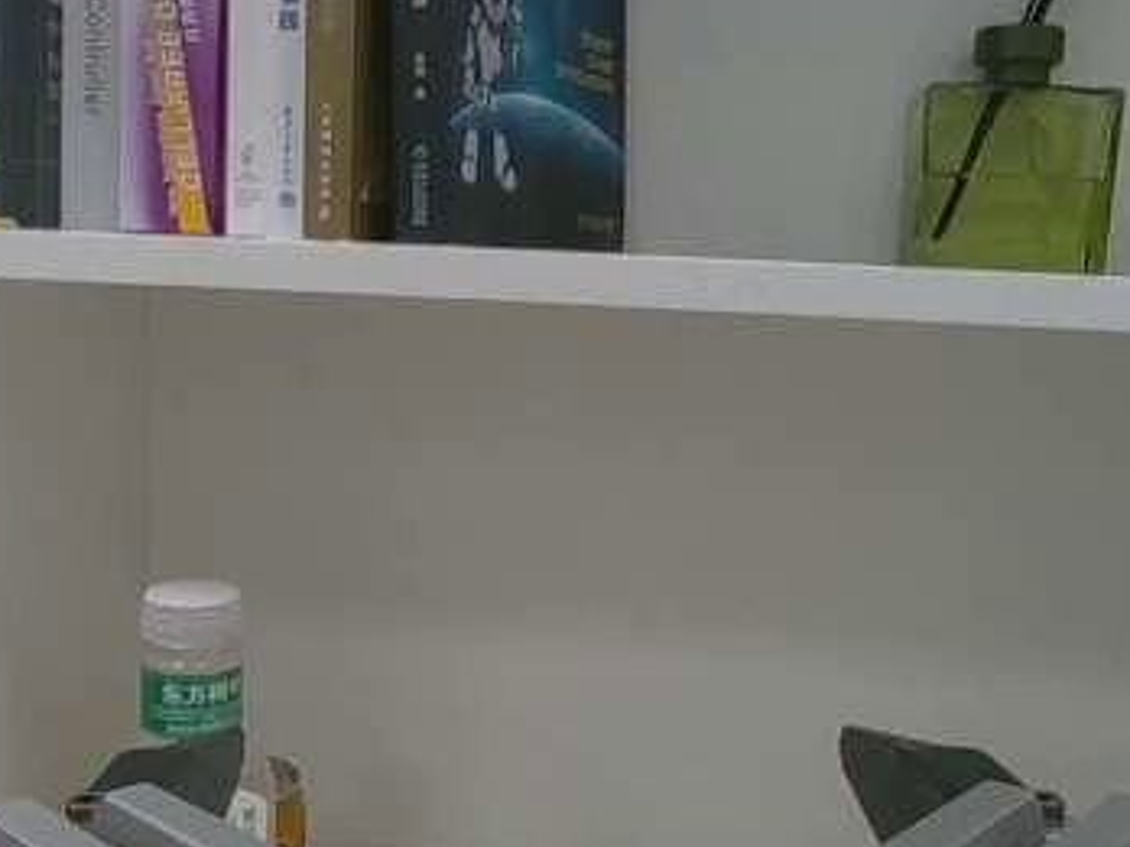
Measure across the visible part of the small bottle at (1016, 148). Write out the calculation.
Real size ~ 8.7 cm
Edges: (922, 139), (1116, 159)
Apparent size = sqrt((1116 - 922)**2 + (159 - 139)**2) = 195 px
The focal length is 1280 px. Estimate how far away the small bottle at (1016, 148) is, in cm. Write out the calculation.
Depth = focal length * real size / apparent size = 1280 * 8.7 / 195 = 57.1 cm
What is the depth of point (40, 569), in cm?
56.5
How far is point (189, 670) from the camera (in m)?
0.488
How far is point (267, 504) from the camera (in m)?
0.689
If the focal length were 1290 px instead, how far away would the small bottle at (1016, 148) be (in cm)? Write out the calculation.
Depth = focal length * real size / apparent size = 1290 * 8.7 / 195 = 57.6 cm
